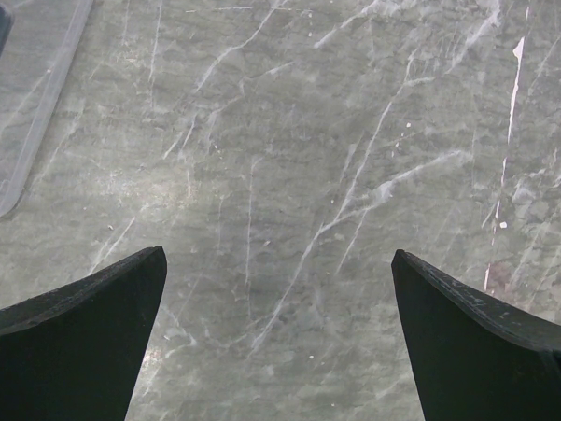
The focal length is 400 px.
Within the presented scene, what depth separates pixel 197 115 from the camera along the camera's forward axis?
0.31 metres

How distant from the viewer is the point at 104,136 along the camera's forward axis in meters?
0.30

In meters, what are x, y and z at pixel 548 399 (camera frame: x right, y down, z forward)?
(0.040, 0.029, 0.059)

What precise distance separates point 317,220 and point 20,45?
0.819 feet

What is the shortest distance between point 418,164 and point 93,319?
301 millimetres

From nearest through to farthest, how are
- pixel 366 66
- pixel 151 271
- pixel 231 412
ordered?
pixel 151 271 → pixel 231 412 → pixel 366 66

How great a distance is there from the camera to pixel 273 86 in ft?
1.05

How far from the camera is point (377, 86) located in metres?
0.34

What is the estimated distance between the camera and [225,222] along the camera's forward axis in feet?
1.02

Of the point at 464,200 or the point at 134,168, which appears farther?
the point at 464,200

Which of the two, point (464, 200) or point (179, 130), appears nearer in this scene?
point (179, 130)

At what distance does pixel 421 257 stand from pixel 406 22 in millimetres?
203

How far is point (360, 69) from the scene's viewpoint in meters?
0.33

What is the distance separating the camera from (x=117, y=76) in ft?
0.98

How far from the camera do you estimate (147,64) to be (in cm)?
30.2

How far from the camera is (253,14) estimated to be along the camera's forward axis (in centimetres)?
31.8

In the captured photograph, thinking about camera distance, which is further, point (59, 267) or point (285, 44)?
point (285, 44)

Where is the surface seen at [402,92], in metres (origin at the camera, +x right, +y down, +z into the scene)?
(0.105, -0.101, 0.341)

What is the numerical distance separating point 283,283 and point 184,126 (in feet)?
0.47

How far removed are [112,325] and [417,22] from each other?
347 mm

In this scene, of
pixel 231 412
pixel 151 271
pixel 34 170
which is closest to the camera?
pixel 151 271

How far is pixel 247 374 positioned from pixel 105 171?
7.37 inches

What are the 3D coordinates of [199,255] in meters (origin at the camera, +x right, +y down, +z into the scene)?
(-0.061, 0.034, 0.307)
